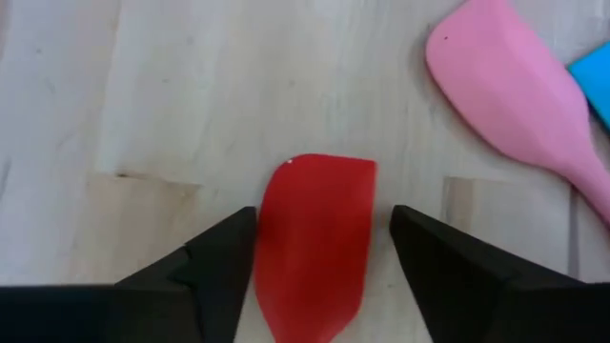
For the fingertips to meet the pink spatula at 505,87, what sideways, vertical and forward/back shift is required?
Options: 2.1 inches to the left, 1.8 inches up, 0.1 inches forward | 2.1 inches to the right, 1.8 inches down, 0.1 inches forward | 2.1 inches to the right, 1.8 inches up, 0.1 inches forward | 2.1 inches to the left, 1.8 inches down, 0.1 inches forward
2.1 inches to the right, 1.8 inches up, 0.1 inches forward

